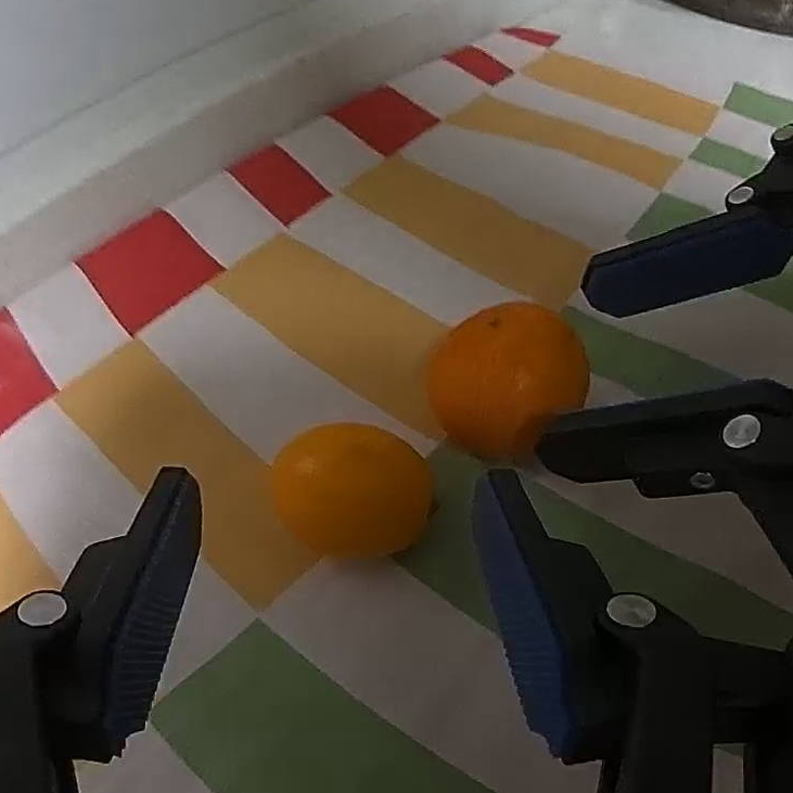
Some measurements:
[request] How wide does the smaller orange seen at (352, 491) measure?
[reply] Just about 3.7 centimeters.
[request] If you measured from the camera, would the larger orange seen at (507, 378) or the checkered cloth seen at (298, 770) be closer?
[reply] Going with the checkered cloth.
